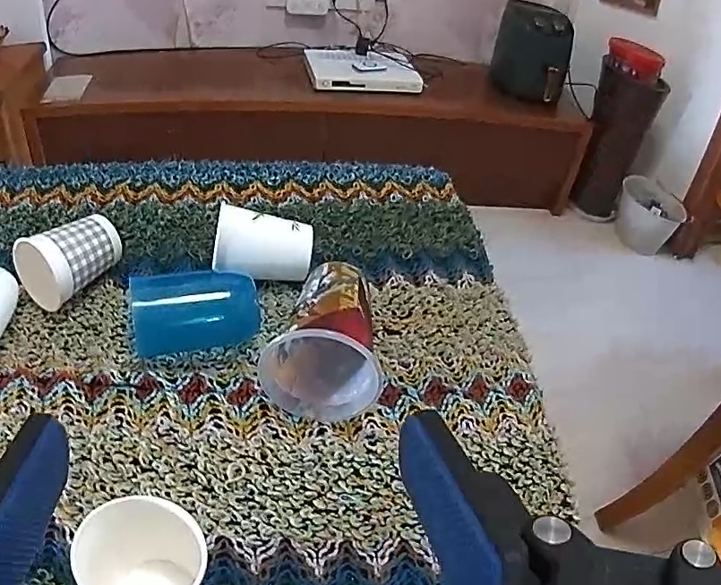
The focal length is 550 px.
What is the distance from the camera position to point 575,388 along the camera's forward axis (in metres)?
1.33

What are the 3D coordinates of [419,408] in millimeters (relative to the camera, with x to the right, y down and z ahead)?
(49, 92, 438)

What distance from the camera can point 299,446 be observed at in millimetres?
394

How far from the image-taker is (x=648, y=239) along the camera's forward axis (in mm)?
1728

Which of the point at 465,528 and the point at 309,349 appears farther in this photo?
the point at 309,349

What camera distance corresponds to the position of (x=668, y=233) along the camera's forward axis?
1.71 metres

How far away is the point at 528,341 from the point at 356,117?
0.75 metres

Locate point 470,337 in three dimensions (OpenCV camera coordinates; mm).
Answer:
(101, 41, 495)

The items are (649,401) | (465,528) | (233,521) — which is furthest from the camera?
(649,401)

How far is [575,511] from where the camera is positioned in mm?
385

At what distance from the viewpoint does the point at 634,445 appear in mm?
1237

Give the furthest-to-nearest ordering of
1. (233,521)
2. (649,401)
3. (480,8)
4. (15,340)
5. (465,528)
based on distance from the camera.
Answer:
(480,8), (649,401), (15,340), (233,521), (465,528)

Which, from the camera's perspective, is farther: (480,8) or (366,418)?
(480,8)

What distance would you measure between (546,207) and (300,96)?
92.9 cm

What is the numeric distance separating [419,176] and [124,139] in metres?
1.04

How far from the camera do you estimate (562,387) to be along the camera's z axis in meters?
1.33

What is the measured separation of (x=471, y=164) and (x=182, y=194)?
1.22 meters

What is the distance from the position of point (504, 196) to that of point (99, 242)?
1.51 metres

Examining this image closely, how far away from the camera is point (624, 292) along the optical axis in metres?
1.62

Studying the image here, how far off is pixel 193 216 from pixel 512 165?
1.33 m

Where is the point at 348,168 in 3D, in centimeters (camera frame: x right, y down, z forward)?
(-1.2, -15.0, 66.4)

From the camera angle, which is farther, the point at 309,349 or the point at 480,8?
the point at 480,8

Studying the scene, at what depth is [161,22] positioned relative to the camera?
1523 mm
